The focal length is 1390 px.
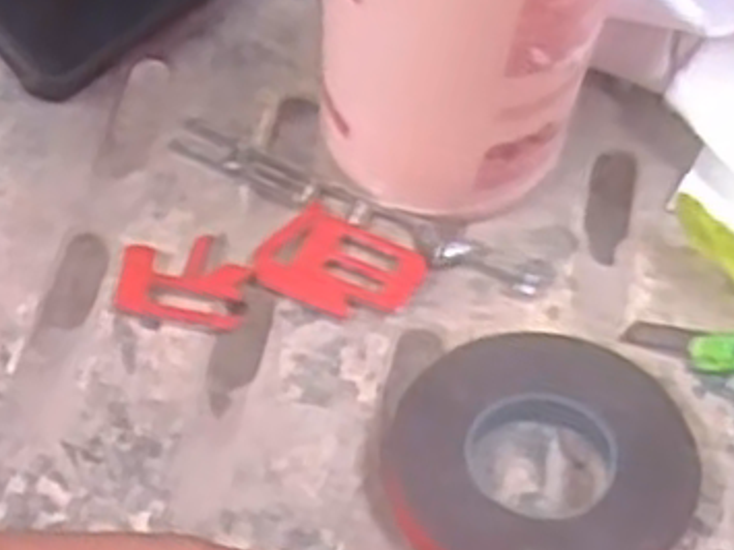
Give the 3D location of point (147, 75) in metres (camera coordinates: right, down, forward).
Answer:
(-0.072, -0.066, 0.453)

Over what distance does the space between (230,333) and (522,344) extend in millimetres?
85

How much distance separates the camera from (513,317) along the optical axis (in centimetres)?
42.5

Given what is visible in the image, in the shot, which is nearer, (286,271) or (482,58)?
(482,58)

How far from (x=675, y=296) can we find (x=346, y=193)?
10.6cm

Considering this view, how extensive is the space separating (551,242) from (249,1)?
0.438ft

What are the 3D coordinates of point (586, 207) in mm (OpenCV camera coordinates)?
(70, -21, 448)

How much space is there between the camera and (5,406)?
37.9cm

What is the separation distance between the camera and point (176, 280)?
413 millimetres

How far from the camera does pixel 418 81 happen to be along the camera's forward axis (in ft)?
1.270

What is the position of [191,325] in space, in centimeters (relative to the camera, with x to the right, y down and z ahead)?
(-5.2, 1.5, 40.8)

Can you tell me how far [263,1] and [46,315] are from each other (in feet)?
0.468

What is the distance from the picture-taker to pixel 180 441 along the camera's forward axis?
388 mm

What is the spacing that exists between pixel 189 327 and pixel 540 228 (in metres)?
0.117

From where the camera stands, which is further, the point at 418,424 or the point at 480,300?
the point at 480,300

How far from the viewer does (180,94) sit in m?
0.453

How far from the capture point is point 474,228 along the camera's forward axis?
0.440 metres

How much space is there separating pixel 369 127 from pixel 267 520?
4.82 inches

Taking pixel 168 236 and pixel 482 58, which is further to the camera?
pixel 168 236

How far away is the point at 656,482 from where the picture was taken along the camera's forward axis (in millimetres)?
375

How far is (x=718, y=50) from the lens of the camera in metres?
0.447
